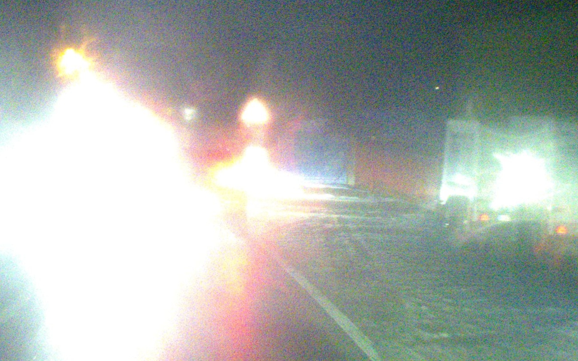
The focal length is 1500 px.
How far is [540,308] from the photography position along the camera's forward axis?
48.5 ft

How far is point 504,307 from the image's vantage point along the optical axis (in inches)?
578

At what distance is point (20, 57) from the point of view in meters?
52.3

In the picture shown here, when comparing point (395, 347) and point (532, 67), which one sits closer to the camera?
point (395, 347)

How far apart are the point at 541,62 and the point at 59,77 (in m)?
23.8

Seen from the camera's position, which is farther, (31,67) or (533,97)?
(31,67)

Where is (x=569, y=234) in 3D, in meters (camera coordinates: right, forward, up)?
(4.83, 25.80, -0.91)

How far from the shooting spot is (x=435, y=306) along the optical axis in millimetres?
14624

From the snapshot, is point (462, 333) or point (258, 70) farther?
point (258, 70)

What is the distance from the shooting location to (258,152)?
175 feet

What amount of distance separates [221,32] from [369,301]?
38.2 meters

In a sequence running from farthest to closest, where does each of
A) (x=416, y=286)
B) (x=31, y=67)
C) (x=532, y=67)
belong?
(x=31, y=67) > (x=532, y=67) > (x=416, y=286)

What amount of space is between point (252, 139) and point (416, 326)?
1583 inches

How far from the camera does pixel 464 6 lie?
1515 inches

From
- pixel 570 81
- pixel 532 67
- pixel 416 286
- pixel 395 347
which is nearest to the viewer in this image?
pixel 395 347

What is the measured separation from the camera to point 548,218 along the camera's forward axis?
86.6 feet

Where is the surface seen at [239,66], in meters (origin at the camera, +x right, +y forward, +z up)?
(-1.77, 52.96, 4.02)

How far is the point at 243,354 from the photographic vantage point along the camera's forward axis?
1134cm

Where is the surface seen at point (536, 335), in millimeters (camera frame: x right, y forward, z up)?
(2045, 12389, -1268)

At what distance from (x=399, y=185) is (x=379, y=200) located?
81 centimetres

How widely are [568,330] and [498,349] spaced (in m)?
1.86

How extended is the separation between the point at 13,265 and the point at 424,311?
3964cm

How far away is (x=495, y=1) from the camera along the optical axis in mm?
37325
